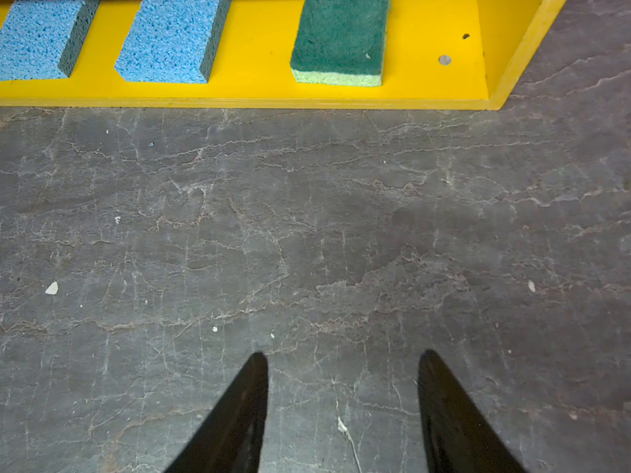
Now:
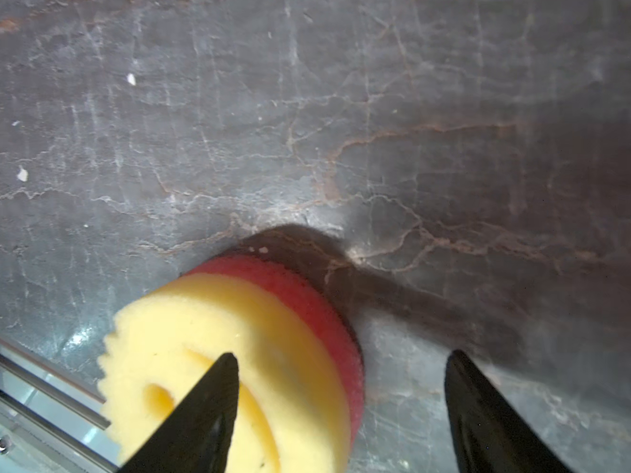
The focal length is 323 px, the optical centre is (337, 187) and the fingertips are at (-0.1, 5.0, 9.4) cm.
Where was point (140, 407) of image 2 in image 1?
out of view
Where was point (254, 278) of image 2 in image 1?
out of view
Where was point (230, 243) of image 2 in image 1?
out of view
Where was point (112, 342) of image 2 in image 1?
out of view
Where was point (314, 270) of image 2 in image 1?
out of view
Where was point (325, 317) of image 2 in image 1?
out of view
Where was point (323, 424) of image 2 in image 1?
out of view
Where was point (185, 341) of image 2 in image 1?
out of view
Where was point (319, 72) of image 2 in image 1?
[118, 378]
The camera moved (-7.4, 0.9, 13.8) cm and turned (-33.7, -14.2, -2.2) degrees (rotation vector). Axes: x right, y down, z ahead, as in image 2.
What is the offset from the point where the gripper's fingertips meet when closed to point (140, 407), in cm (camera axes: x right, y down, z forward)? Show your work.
Same point in image 1: out of view, so can't triangulate
Estimated depth ~ 12.4 cm
Right of the camera ~ -7.6 cm
Down from the camera ~ 8.0 cm
From the fingertips = (right, down, depth) - fingertips = (-7.6, 8.0, 12.4) - (-0.1, 5.0, 9.4) = (-7.5, 3.0, 3.0) cm
Between the fingers? no
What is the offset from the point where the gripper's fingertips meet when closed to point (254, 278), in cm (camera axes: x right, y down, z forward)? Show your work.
Same point in image 1: out of view, so can't triangulate
Estimated depth ~ 12.2 cm
Right of the camera ~ -3.1 cm
Down from the camera ~ 3.2 cm
From the fingertips = (right, down, depth) - fingertips = (-3.1, 3.2, 12.2) - (-0.1, 5.0, 9.4) = (-3.0, -1.8, 2.8) cm
Between the fingers? no
